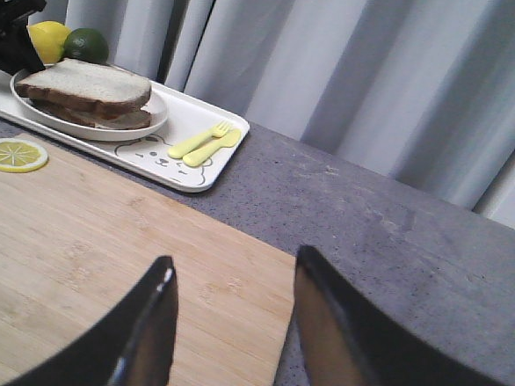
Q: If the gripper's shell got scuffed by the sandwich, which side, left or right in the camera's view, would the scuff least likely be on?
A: Right
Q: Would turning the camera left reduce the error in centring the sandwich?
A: Yes
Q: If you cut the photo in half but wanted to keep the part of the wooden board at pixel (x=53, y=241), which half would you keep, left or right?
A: Left
